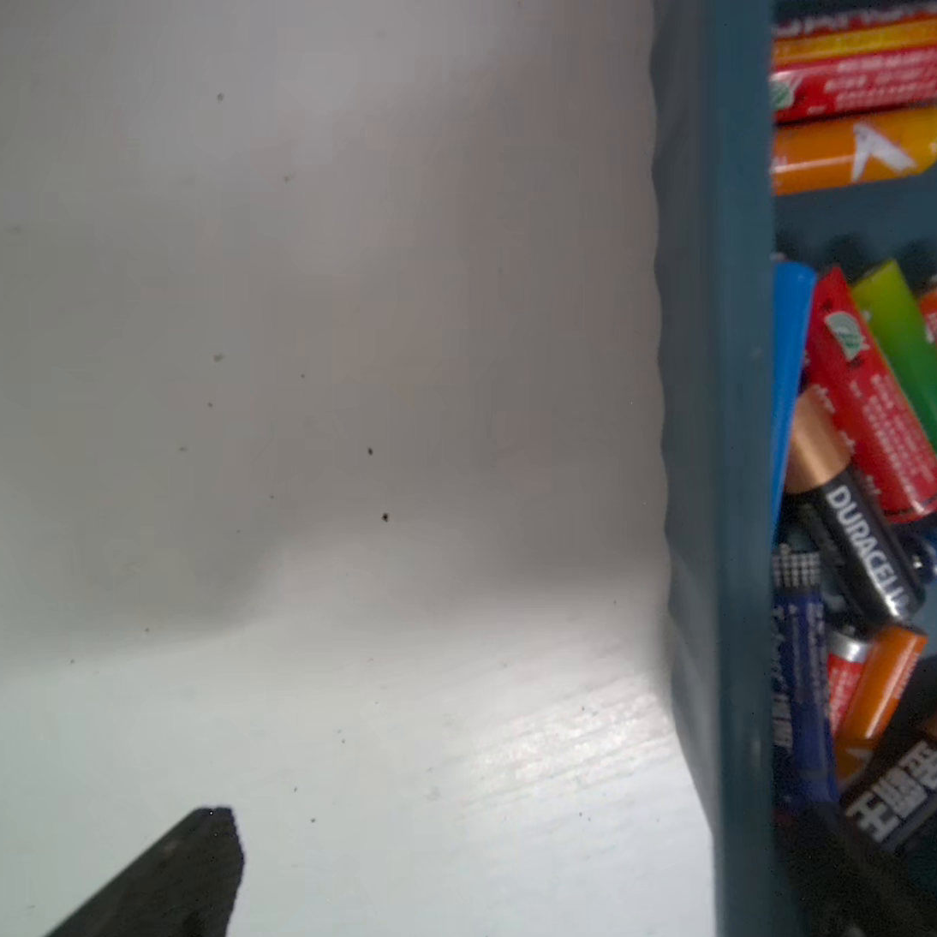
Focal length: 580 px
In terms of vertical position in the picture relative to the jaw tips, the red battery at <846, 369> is further up.
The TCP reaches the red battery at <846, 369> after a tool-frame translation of 2.4 inches right, 2.4 inches up and 1.7 inches forward.
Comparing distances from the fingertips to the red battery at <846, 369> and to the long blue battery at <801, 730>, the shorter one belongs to the long blue battery.
